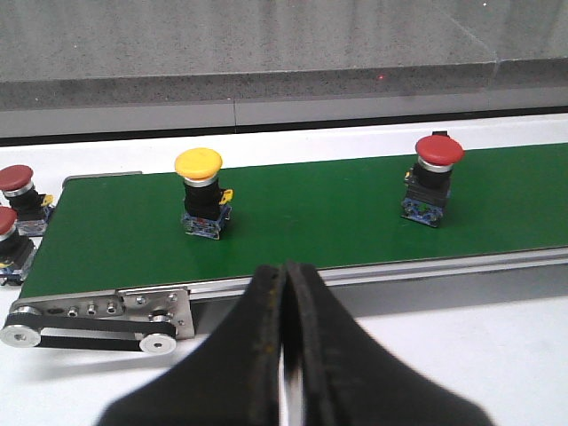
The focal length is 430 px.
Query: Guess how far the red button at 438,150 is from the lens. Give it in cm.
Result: about 36.1 cm
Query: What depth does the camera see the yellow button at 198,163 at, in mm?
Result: about 342 mm
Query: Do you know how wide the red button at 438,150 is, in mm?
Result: about 37 mm
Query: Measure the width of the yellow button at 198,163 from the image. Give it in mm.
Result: about 36 mm
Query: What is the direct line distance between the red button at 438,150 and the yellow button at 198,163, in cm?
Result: about 19.7 cm
